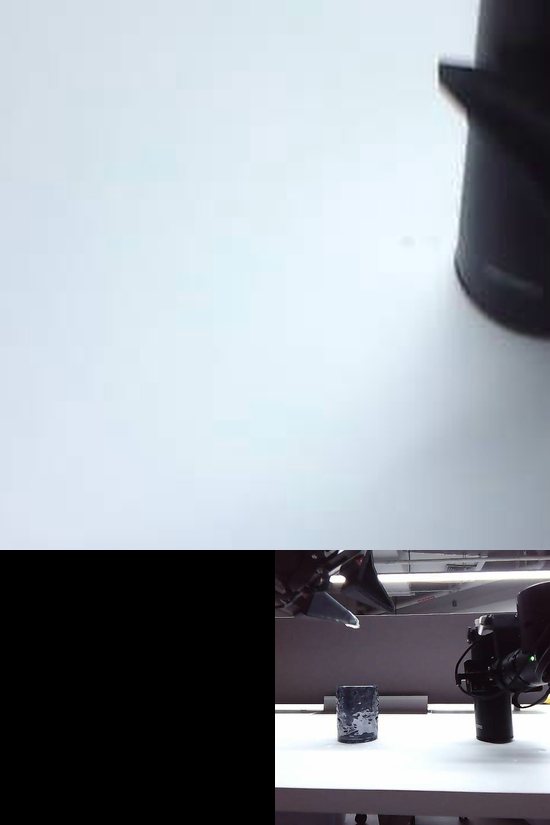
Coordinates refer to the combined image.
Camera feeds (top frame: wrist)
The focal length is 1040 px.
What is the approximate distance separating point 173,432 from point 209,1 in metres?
0.230

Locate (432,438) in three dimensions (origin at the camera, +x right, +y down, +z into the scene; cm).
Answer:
(5.1, 5.3, 33.7)

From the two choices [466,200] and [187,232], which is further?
[187,232]

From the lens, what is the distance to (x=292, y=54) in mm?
463

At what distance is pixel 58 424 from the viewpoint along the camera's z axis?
13.68 inches

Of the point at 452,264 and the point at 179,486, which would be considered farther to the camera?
the point at 452,264

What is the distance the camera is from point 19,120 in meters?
0.440

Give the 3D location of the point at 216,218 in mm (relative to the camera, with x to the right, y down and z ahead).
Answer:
(-22, -21, 401)

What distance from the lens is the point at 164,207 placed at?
0.405 metres

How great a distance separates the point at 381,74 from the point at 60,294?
16.9cm

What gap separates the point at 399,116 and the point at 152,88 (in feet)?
0.348

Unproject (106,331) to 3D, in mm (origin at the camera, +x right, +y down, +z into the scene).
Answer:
(-57, 19, 370)

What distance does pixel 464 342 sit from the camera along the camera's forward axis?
1.180ft

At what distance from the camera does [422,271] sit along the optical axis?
1.247 feet

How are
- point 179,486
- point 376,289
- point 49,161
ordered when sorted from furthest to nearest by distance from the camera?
1. point 49,161
2. point 376,289
3. point 179,486

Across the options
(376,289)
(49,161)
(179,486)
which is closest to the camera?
(179,486)

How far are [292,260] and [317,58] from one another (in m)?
0.117

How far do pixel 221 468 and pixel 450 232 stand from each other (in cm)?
12.6

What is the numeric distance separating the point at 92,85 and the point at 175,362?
150 millimetres

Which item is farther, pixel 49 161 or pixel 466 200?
pixel 49 161

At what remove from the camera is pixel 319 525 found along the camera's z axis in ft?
1.052

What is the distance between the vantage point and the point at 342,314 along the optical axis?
370mm

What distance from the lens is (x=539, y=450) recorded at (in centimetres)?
33.2
